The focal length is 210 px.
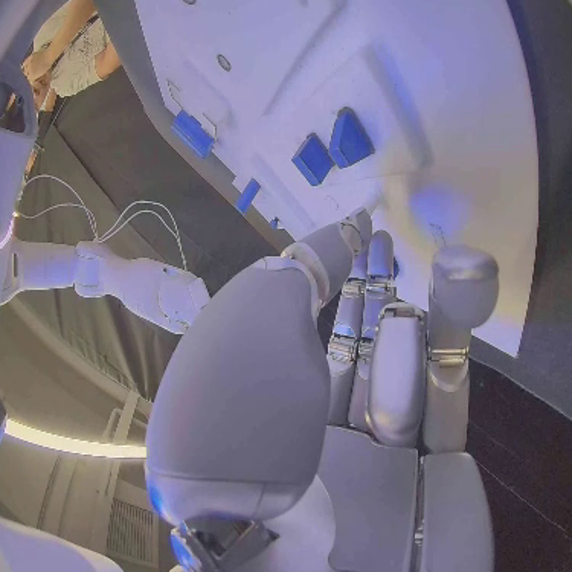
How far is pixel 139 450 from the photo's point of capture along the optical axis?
1.189 metres

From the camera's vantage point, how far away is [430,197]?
94mm

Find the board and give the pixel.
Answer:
(397, 60)

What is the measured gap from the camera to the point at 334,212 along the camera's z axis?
0.664 ft

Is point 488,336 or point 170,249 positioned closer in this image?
point 488,336

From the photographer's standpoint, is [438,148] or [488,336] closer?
[438,148]

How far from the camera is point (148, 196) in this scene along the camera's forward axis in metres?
0.935

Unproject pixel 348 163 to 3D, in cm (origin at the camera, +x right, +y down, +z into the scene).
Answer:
(3.0, -4.9, 9.2)

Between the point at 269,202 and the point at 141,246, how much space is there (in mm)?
1101

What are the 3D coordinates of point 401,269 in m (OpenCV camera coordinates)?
(0.112, -0.015, 0.180)

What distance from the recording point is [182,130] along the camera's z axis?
0.248m

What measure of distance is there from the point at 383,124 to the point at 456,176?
0.040 meters

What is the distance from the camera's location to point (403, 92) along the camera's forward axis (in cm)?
6.3

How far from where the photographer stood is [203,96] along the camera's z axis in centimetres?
16.8

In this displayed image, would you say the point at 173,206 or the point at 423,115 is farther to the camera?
the point at 173,206

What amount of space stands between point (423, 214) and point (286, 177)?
0.154 meters

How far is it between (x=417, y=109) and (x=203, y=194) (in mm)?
1039

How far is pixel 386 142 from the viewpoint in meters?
0.082
